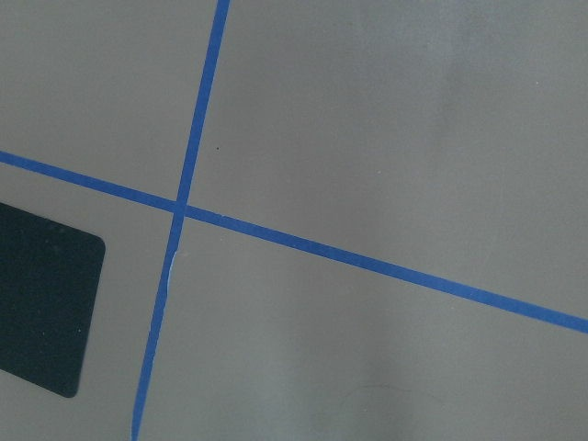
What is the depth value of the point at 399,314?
Roughly 335 millimetres
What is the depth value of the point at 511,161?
Roughly 304 millimetres
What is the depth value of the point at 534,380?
Roughly 323 millimetres
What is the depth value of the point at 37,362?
Roughly 406 millimetres
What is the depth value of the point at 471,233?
Roughly 316 millimetres
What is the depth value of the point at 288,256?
Roughly 345 millimetres
